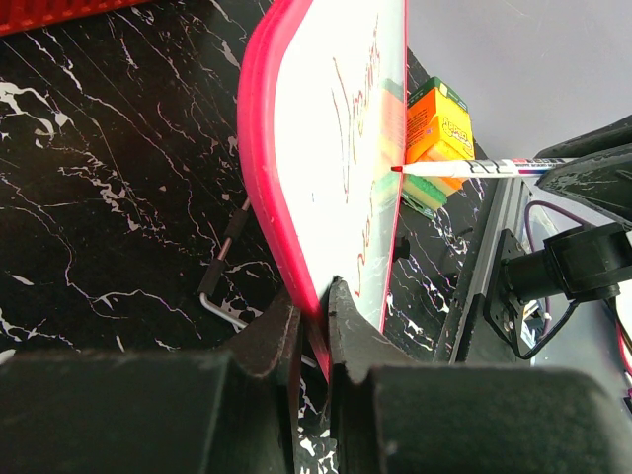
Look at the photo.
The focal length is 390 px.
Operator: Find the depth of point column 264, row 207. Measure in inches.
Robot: Maybe 3.3 inches.
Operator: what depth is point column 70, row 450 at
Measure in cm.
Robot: 2.9 centimetres or so.
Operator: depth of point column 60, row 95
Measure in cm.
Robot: The depth is 25.0 centimetres.
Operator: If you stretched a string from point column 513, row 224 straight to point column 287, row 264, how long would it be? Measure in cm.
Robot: I get 64.1 centimetres.
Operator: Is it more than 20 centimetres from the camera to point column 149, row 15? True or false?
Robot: True.
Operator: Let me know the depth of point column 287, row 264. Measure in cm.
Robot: 9.8 centimetres.
